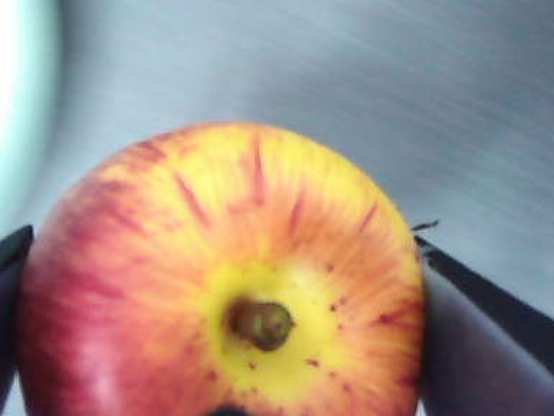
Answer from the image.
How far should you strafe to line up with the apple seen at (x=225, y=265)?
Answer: right by 0.1 cm
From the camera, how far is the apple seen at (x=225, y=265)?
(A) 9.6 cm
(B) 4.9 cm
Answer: A
